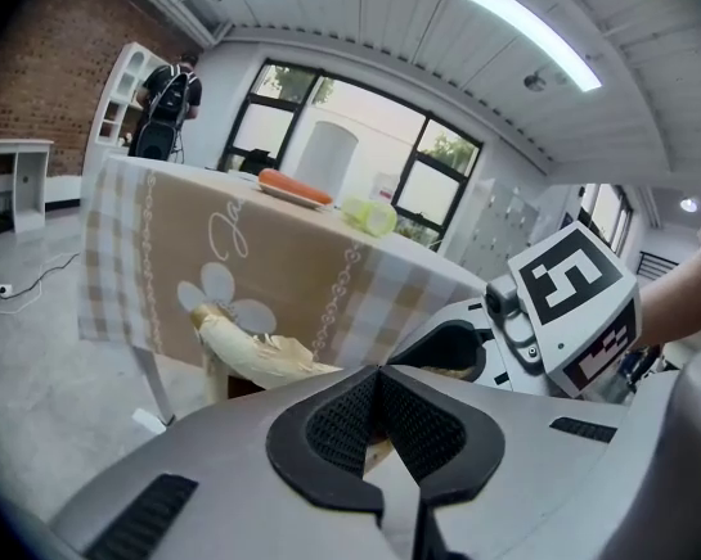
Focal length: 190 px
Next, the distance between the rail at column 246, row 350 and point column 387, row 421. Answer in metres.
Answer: 0.13 m
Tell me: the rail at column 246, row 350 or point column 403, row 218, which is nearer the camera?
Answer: the rail at column 246, row 350
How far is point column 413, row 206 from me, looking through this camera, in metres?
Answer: 2.57 m
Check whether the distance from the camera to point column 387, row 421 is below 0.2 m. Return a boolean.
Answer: true
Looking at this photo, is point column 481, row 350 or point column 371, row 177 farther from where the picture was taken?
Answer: point column 371, row 177
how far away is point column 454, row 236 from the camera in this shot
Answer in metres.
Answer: 2.38 m
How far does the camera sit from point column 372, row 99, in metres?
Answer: 2.07 m
